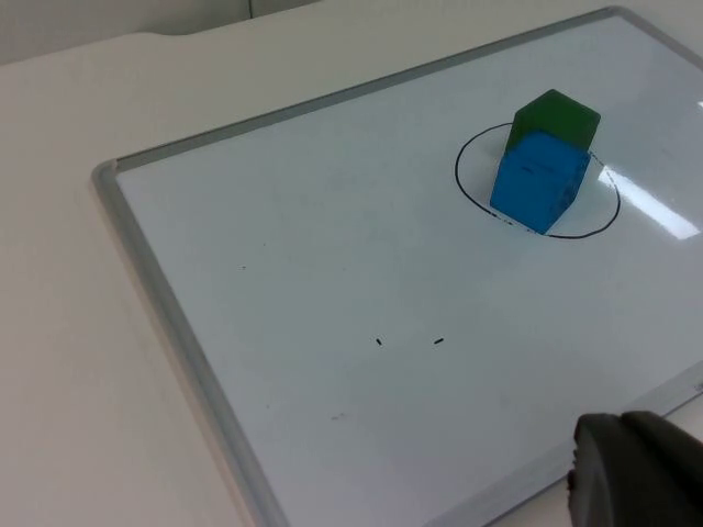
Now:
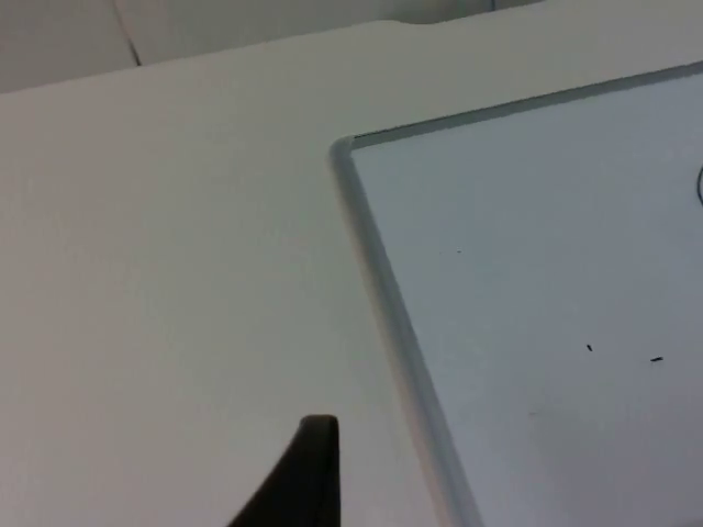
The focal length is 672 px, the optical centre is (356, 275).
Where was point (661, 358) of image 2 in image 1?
[442, 339]
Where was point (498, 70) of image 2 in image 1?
[261, 79]
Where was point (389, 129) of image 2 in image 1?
[155, 147]
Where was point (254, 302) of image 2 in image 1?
[20, 356]
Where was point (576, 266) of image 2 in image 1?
[358, 264]
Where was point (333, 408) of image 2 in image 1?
[126, 457]
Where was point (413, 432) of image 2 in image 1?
[216, 462]
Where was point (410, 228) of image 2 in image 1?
[190, 249]
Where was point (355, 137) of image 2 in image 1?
[118, 160]
